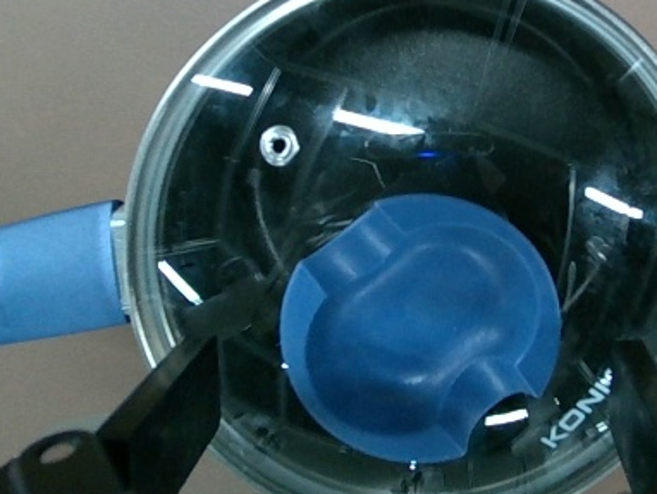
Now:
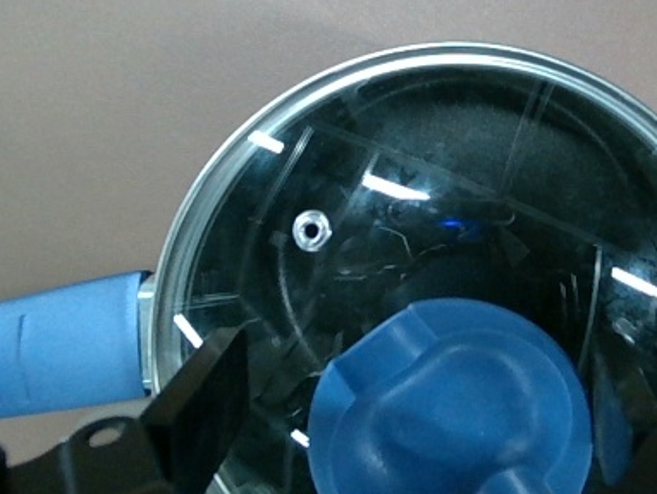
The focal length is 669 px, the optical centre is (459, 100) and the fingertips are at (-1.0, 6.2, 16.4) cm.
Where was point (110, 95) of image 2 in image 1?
[71, 36]
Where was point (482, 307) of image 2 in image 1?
[449, 201]
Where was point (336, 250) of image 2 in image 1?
[311, 185]
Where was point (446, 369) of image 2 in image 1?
[416, 266]
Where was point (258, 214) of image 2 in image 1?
[233, 153]
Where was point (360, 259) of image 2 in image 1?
[335, 191]
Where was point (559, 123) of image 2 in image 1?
[531, 45]
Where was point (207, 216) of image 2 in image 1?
[174, 139]
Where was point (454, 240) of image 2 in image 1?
[430, 167]
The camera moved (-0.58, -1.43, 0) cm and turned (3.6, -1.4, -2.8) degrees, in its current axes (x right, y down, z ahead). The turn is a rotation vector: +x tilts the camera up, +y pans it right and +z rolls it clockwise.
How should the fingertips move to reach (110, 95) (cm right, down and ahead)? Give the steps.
In image 1: (71, 36)
Lens distortion: small
Without the rotation = (71, 36) rotated by (-3.6, 1.4, 2.8) degrees = (97, 61)
Shift in y = 61 - 95 = -34 px
Pixels from centre = 61 - 100 = -39 px
Depth = (focal length * move down - pixels from centre * move ahead) / shift = (669 * (-1.43) - (-39) * 0) / (-34) = (-956.67 - 0) / (-34) = -956.67 / (-34) = 28.1 cm
Right of the camera = (x - centre x) * depth / focal length = (110 - 459) * 28.1 / 669 = -14.7 cm
Down from the camera = (y - centre y) * depth / focal length = (95 - 100) * 28.1 / 669 = -0.2 cm
Offset = (right, down, depth) - fingertips = (-14.7, -0.2, 28.1) - (-1.0, 6.2, 16.4) = (-13.7, -6.4, 11.7) cm
Would the fingertips close on that exact spot? no
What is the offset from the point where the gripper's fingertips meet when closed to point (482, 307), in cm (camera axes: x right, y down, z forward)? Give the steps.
In image 1: (449, 201)
Lens distortion: small
Without the rotation = (449, 201) rotated by (-3.6, 1.4, 2.8) degrees = (459, 244)
Shift in y = 244 - 307 = -63 px
Pixels from centre = 244 - 100 = 144 px
Depth = (focal length * move down - pixels from centre * move ahead) / shift = (669 * (-1.43) - 144 * 0) / (-63) = (-956.67 - 0) / (-63) = -956.67 / (-63) = 15.2 cm
Right of the camera = (x - centre x) * depth / focal length = (482 - 459) * 15.2 / 669 = 0.5 cm
Down from the camera = (y - centre y) * depth / focal length = (307 - 100) * 15.2 / 669 = 4.7 cm
Offset = (right, down, depth) - fingertips = (0.5, 4.7, 15.2) - (-1.0, 6.2, 16.4) = (1.5, -1.5, -1.2) cm
Would the fingertips close on that exact spot? maybe
